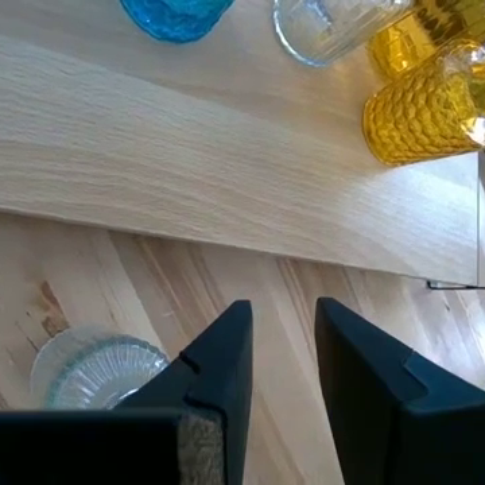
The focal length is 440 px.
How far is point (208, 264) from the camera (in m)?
0.308
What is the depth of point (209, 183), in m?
0.264
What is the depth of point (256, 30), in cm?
29.1
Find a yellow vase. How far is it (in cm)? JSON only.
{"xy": [438, 115], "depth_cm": 27.2}
